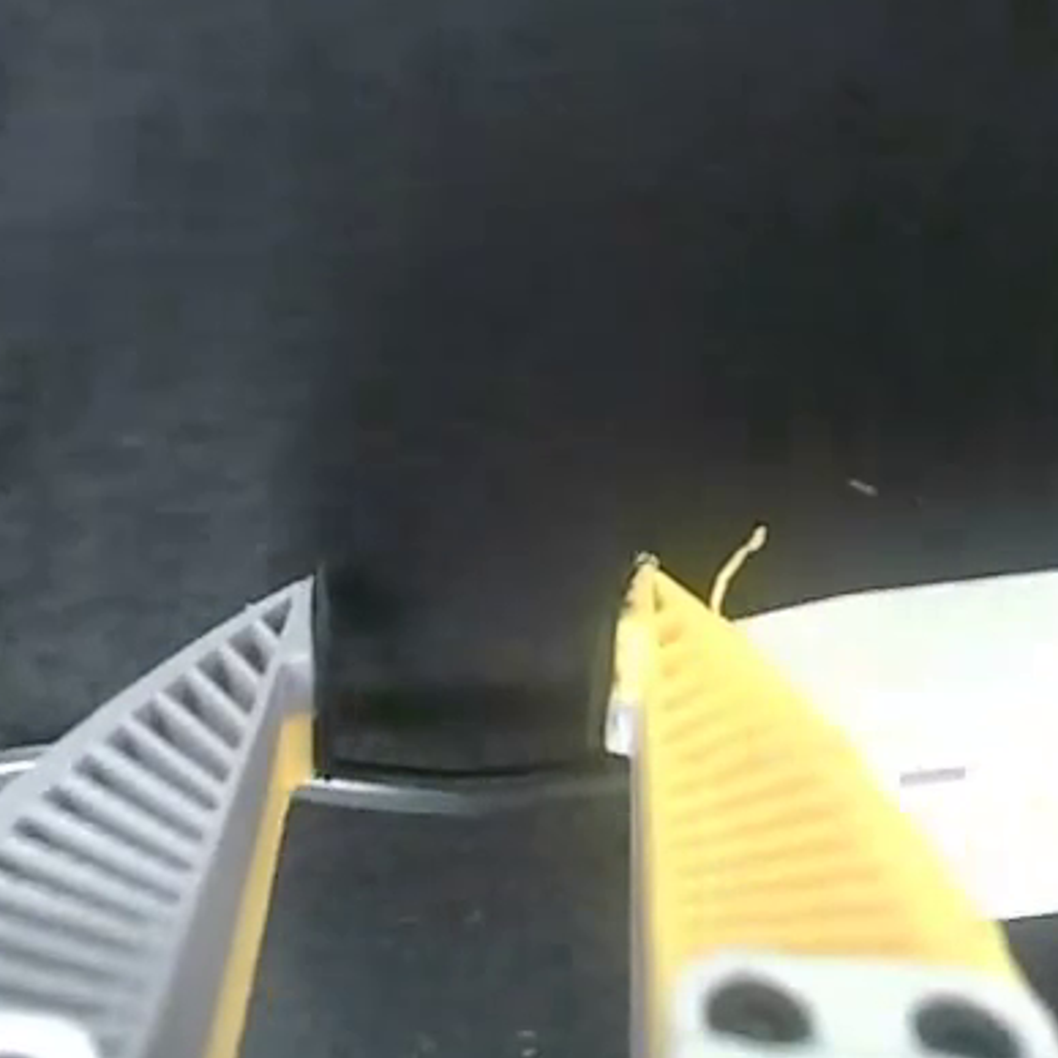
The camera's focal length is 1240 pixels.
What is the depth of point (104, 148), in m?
0.105
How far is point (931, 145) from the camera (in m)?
0.107
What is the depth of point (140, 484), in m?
0.118
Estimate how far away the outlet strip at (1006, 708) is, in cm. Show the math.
Real size ≈ 3.1 cm
Opposite edges: (991, 579), (1030, 915)
Size in the image = sqrt((1030 - 991)^2 + (915 - 579)^2) = 338 px
Depth = focal length * real size / size in the image = 1240 * 3.1 / 338 = 11.4 cm
